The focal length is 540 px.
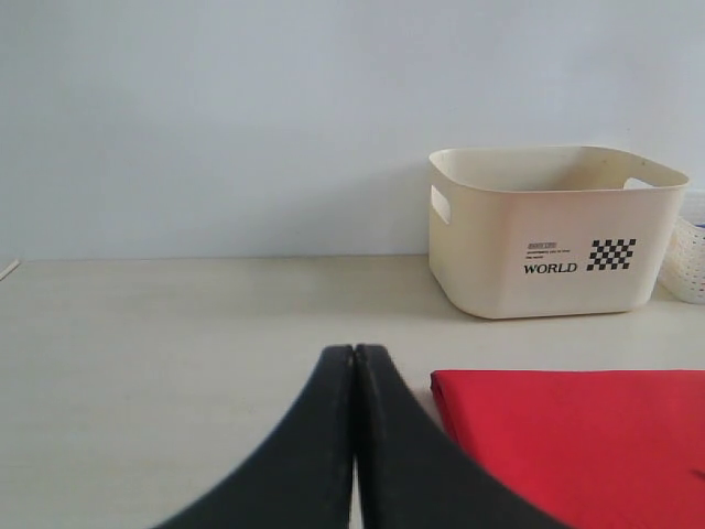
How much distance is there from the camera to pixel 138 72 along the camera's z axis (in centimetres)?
60.6

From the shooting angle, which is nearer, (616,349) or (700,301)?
(616,349)

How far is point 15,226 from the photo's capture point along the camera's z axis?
2.211ft

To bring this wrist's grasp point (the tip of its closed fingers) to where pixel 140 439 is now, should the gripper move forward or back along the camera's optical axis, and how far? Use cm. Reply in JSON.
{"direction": "forward", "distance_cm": 29.5}

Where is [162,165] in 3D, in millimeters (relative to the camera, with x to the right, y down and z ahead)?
(-226, -89, 655)

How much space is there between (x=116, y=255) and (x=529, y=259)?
19.79 inches

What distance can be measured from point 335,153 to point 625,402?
0.40m

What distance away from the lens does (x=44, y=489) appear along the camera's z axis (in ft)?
1.22

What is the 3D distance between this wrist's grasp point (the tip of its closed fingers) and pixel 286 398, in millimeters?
340

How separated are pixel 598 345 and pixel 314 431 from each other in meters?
0.52

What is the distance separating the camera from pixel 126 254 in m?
0.70

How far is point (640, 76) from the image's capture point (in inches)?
25.30

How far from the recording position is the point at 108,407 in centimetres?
44.5

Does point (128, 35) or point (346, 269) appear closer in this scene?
point (128, 35)

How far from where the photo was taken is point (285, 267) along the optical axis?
688 millimetres

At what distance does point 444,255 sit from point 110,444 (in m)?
0.37

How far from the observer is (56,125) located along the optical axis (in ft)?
2.05

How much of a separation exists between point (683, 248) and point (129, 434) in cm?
58.3

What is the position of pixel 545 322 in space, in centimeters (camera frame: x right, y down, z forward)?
(20.4, 8.6, 56.9)

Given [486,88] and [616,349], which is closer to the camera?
[616,349]

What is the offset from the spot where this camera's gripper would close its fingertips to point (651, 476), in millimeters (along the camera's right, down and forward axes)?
(200, 126, 246)

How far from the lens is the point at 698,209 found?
0.71m

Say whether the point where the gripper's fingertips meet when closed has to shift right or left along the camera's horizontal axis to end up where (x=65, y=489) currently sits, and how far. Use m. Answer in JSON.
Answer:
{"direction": "left", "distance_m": 0.196}

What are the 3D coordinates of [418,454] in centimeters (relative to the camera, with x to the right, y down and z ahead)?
(0.9, 3.0, 7.5)

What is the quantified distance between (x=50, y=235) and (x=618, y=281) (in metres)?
0.66
